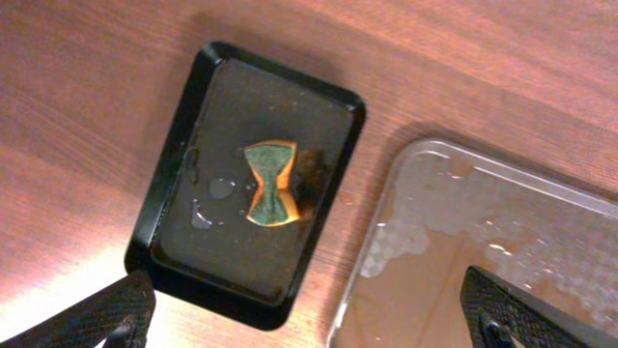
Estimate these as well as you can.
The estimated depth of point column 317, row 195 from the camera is 36.6 centimeters.
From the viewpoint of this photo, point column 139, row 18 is 36.0 centimeters away.
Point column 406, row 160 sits 36.3 centimeters from the camera.
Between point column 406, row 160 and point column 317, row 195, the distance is 11.1 centimeters.
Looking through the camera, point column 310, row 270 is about 37.3 centimeters away.
